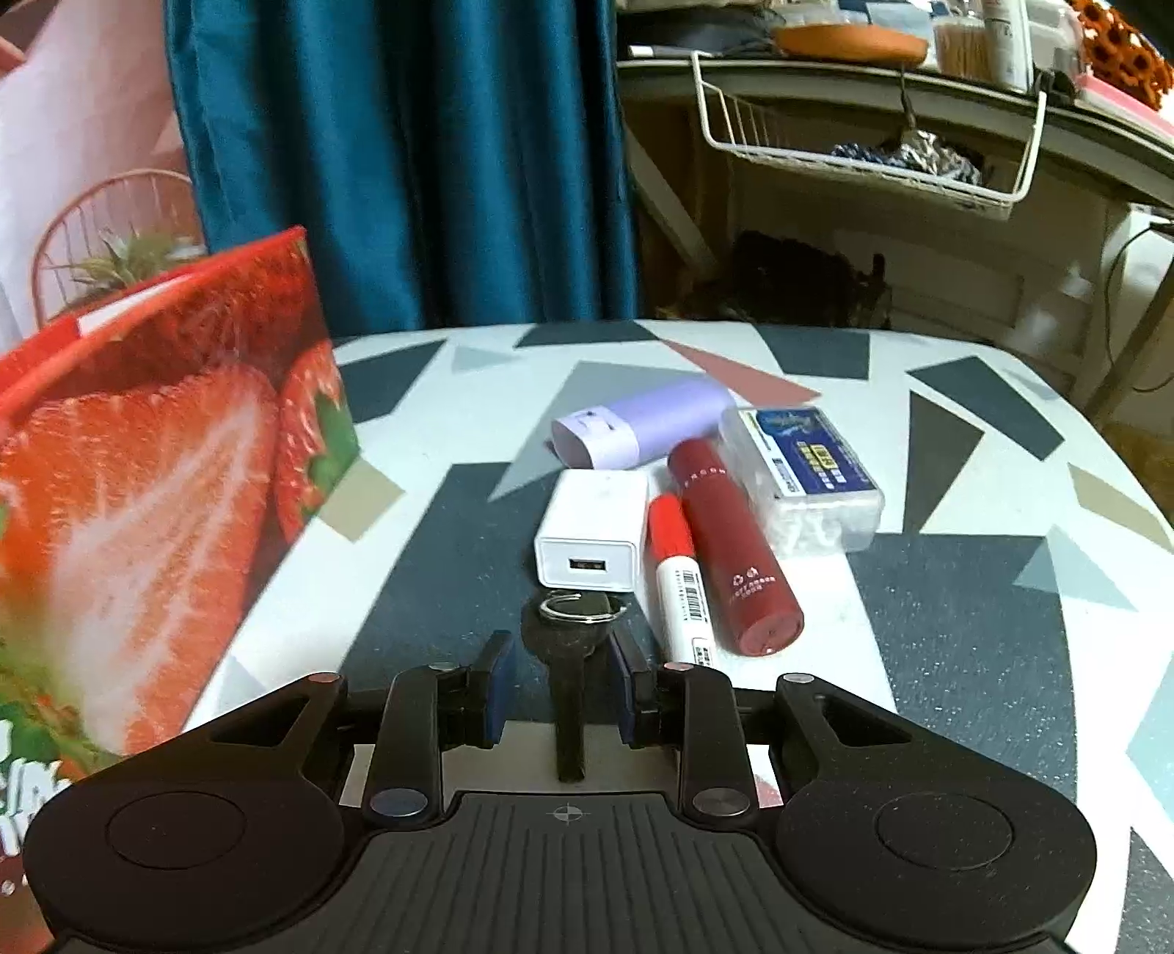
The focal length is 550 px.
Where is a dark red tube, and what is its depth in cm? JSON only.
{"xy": [735, 558], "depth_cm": 17.8}
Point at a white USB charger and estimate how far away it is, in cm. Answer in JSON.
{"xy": [595, 531], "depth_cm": 18.8}
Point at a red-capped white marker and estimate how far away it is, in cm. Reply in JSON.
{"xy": [679, 578], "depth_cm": 18.0}
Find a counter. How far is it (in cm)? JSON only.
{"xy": [955, 602], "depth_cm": 17.4}
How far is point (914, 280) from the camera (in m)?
0.805
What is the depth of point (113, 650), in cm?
12.5
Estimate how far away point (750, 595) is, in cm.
16.4
